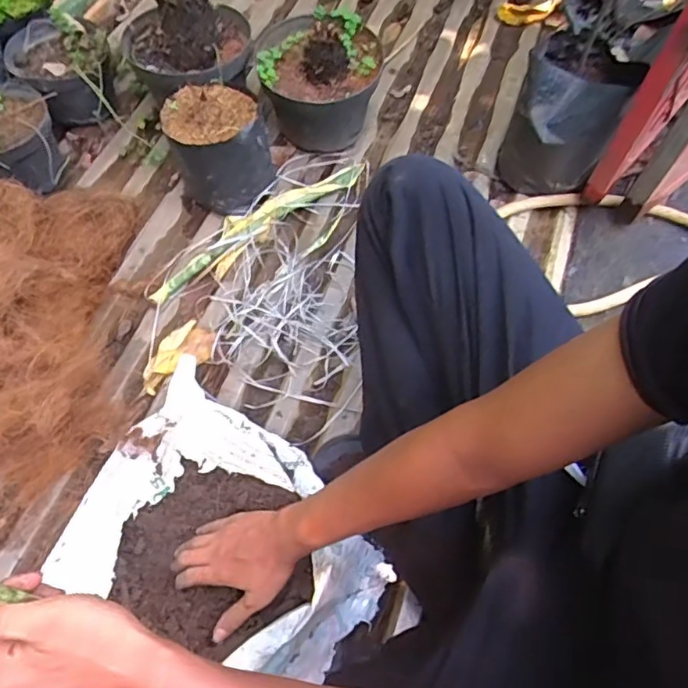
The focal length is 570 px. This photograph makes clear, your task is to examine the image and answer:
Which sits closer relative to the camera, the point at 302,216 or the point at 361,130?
the point at 302,216

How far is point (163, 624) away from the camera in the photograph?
65.5 centimetres

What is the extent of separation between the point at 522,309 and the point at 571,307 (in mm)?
394

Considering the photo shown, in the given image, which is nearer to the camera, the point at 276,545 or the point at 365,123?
the point at 276,545

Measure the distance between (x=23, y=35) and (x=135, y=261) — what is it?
1.568 feet

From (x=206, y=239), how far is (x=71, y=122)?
0.356m

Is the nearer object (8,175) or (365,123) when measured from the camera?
(8,175)

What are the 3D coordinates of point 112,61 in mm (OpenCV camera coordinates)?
(-438, -534, 1086)

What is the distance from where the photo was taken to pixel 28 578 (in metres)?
0.402

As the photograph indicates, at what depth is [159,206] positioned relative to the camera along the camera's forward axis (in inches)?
39.33

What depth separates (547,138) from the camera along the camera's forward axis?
0.899 metres

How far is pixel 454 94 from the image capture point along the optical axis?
3.795 ft

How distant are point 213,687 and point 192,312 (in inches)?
24.37

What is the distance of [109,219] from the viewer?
36.36 inches

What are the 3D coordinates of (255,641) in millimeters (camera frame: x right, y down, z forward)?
(-95, 318, 614)

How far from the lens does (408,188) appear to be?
1.840 ft

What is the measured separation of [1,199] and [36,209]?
0.049 metres

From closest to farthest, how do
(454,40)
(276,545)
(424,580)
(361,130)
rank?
(276,545), (424,580), (361,130), (454,40)

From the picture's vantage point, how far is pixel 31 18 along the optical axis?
99.4cm

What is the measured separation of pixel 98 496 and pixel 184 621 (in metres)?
0.189

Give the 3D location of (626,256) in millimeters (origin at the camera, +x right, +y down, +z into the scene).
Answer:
(482, -150, 980)

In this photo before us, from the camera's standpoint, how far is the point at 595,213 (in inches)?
39.31

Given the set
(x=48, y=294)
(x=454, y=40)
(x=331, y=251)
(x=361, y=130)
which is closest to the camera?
(x=48, y=294)
